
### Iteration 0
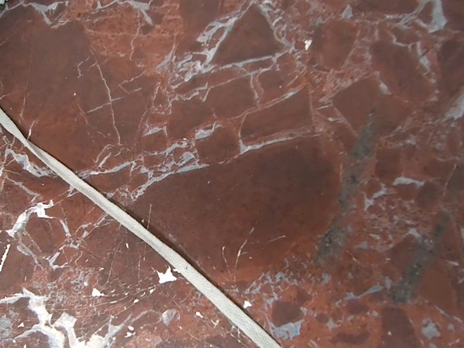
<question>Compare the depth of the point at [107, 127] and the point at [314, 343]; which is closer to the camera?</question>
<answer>point at [314, 343]</answer>

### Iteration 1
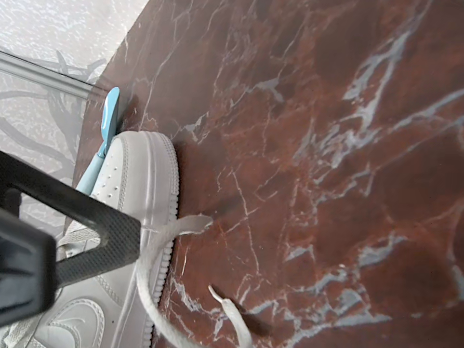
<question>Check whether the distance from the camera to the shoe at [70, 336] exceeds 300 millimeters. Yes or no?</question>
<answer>no</answer>

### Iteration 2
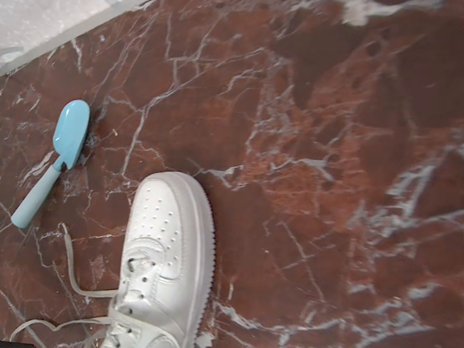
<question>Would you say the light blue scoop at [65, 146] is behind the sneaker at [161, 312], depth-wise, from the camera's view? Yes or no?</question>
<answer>yes</answer>
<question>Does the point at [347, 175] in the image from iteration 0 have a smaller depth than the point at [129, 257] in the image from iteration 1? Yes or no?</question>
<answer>no</answer>
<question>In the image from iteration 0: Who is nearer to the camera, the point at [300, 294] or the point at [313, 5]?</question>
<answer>point at [300, 294]</answer>

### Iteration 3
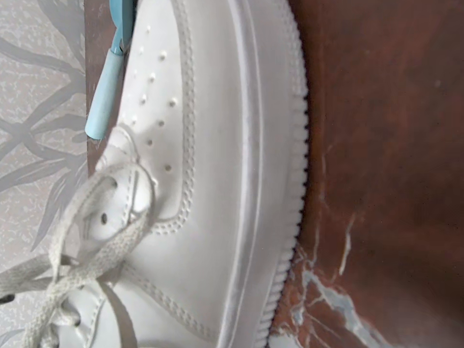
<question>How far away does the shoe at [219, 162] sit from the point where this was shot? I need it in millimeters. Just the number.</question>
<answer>110</answer>
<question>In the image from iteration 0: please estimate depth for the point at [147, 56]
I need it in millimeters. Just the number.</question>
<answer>238</answer>

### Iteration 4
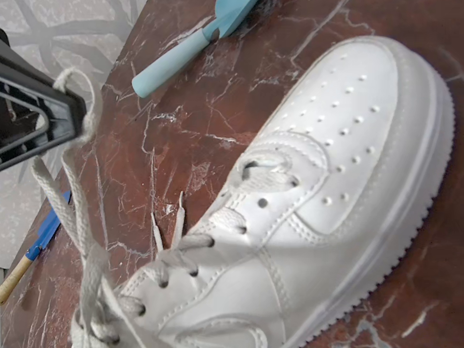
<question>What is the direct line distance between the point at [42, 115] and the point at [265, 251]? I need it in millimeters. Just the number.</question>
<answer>109</answer>
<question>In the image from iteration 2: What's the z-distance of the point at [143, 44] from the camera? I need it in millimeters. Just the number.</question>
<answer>410</answer>
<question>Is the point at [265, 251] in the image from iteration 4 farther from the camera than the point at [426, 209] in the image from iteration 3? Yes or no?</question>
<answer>yes</answer>
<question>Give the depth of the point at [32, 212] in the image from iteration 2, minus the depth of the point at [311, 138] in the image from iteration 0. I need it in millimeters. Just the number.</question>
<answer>221</answer>
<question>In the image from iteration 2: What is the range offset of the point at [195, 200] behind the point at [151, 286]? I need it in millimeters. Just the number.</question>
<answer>46</answer>
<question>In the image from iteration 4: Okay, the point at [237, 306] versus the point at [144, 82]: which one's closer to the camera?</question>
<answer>point at [237, 306]</answer>
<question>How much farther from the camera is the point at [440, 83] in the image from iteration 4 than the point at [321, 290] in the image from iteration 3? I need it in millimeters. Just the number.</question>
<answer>44</answer>
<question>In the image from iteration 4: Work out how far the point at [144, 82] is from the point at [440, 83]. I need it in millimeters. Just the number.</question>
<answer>298</answer>
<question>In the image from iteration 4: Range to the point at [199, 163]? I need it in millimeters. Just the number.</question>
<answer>296</answer>
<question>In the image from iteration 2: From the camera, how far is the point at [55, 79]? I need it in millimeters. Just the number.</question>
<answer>498</answer>
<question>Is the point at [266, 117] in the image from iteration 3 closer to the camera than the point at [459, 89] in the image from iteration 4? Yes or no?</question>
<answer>yes</answer>
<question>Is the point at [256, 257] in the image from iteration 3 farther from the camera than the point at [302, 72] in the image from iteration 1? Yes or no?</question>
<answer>no</answer>
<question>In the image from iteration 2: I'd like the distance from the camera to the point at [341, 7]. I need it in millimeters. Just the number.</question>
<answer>303</answer>
